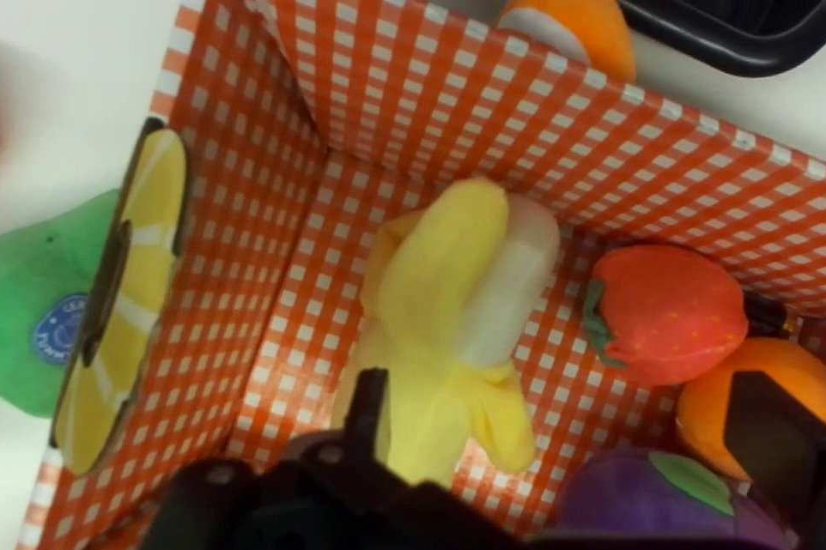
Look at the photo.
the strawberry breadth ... 2.1 inches
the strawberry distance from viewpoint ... 8.2 inches
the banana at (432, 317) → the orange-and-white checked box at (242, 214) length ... 2.7 inches
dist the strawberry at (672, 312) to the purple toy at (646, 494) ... 2.4 inches
